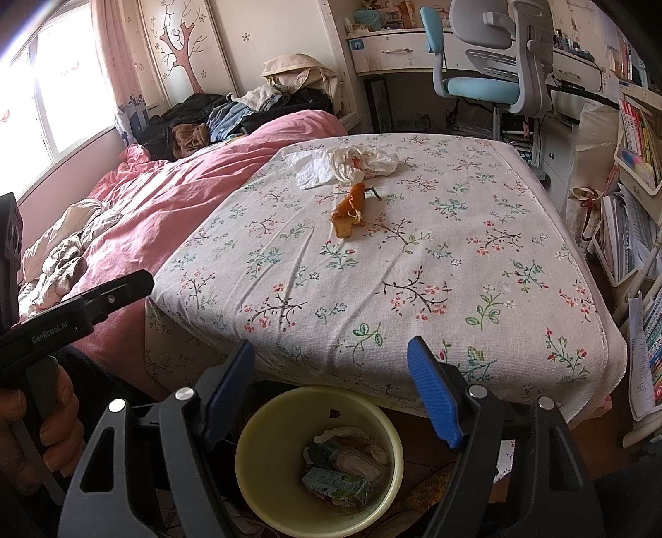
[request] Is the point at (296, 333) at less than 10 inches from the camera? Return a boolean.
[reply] True
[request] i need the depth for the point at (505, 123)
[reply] 104 centimetres
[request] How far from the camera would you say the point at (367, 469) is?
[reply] 37 centimetres
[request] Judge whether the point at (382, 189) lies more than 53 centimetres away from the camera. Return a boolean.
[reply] False
